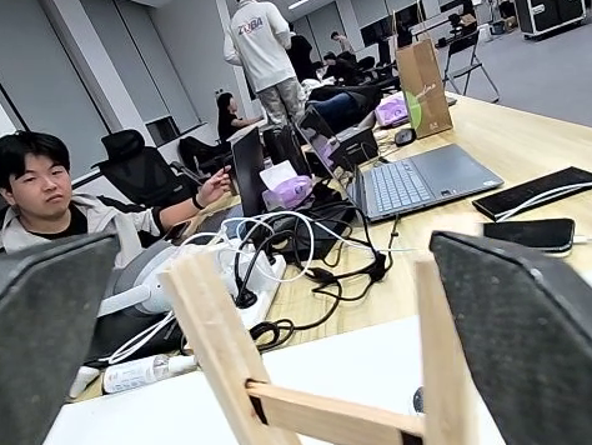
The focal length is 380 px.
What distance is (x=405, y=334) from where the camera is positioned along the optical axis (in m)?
0.45

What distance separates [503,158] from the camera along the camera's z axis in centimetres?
80.9

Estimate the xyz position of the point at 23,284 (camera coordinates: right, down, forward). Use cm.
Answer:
(-4.6, 1.0, 6.2)

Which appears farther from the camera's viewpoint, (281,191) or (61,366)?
(281,191)

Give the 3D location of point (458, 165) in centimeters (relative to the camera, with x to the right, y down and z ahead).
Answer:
(35.1, -12.3, 84.4)

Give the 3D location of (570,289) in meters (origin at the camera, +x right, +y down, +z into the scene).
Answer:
(0.044, 0.011, 0.064)

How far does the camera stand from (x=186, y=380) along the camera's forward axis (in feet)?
1.69

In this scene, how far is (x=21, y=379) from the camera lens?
61 mm

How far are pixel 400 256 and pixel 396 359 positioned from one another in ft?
0.75

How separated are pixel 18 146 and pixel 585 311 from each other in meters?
1.24

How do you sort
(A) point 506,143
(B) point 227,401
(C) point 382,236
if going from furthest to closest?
(A) point 506,143 > (C) point 382,236 > (B) point 227,401

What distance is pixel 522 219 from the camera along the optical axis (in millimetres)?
584

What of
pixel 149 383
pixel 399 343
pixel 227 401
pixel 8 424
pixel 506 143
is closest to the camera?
pixel 8 424

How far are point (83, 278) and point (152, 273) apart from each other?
61.5 cm

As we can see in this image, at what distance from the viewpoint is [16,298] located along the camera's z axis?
0.06 metres

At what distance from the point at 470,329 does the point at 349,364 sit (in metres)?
0.38

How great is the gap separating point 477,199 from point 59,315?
2.386ft

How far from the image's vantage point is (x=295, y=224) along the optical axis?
0.80 meters

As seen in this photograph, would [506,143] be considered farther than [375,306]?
Yes

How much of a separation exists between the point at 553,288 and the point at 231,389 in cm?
17.2

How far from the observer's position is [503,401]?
7.4 cm

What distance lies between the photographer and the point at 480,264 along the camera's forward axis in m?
0.08

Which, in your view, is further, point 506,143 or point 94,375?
point 506,143
